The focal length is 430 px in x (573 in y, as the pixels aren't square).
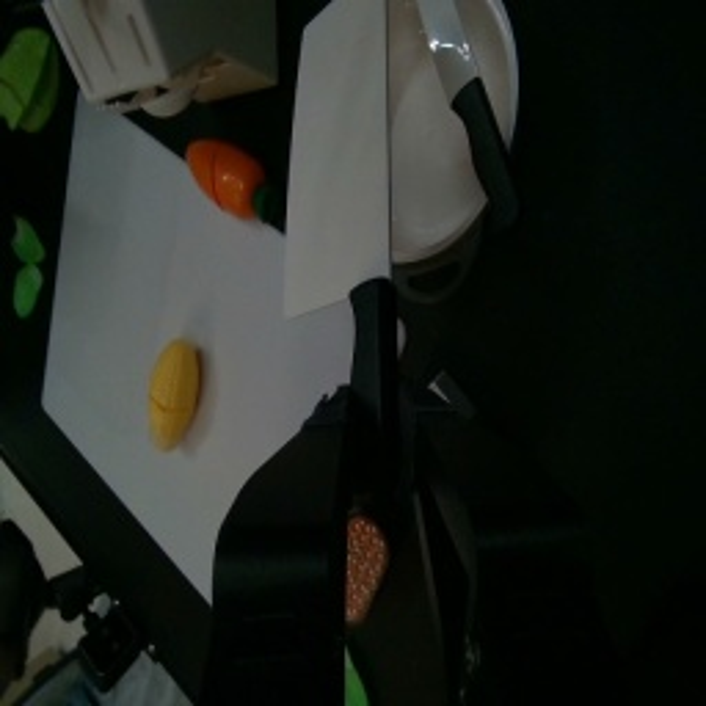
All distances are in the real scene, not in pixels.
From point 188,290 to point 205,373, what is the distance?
0.055 metres

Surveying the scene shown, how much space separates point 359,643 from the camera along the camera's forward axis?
0.335 m

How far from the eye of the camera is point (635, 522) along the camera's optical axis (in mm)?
236

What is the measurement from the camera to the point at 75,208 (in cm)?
43.5

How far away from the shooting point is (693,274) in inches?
8.21

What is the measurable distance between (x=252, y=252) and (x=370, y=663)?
25.6 cm

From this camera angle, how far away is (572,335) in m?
0.240

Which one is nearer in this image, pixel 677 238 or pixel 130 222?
pixel 677 238

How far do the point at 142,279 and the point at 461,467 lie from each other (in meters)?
0.387

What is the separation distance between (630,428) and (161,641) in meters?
0.468

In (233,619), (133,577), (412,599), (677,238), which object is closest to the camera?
(233,619)

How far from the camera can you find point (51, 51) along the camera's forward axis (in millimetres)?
400

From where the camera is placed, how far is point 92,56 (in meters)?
0.234

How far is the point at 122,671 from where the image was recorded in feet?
1.538

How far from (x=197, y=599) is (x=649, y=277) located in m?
0.420

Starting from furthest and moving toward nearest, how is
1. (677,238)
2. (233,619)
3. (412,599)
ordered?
(412,599)
(677,238)
(233,619)

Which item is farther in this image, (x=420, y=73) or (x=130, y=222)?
(x=130, y=222)

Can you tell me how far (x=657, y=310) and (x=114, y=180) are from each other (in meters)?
0.433

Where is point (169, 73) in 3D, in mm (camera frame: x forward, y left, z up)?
(225, 96, 110)

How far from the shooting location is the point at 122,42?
8.82 inches

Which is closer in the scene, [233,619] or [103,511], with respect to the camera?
[233,619]

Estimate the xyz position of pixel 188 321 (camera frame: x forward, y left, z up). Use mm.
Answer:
(378, 143, 22)

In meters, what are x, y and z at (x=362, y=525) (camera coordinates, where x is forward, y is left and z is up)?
(0.295, -0.007, -0.087)
